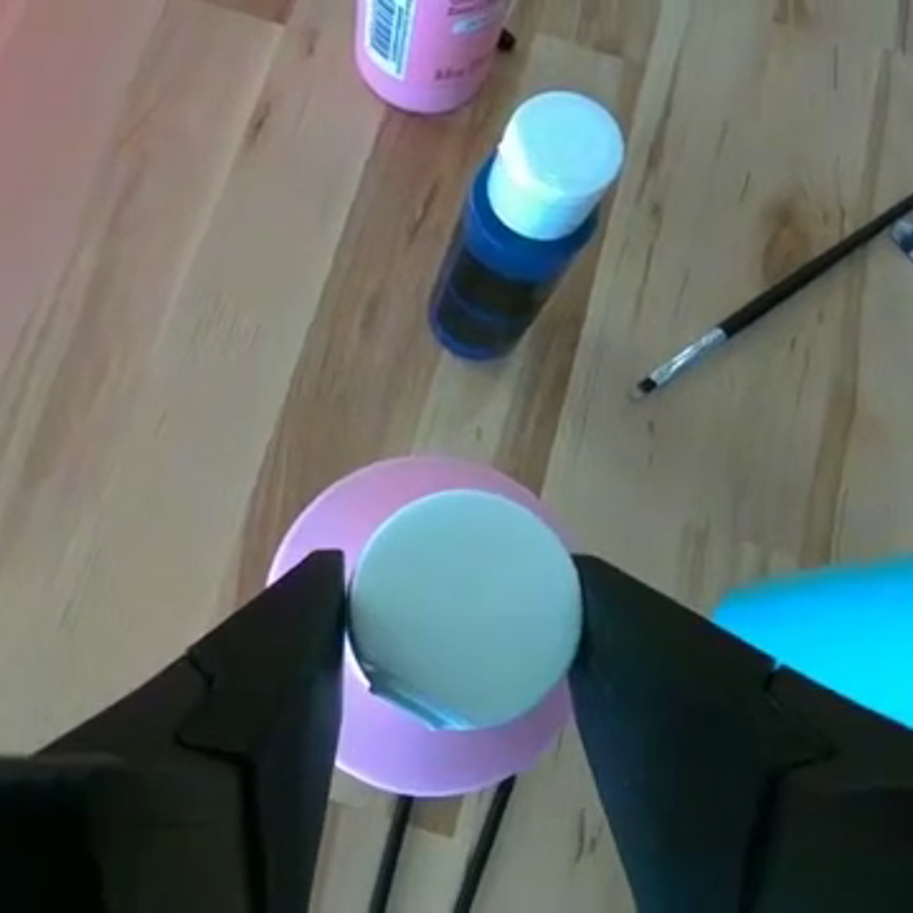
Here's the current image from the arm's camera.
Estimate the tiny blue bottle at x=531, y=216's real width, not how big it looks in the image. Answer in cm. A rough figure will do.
3 cm
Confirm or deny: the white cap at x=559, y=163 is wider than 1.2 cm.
Yep
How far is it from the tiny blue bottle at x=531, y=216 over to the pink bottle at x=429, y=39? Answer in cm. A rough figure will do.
10 cm
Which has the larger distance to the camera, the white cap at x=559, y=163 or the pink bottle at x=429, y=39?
The pink bottle
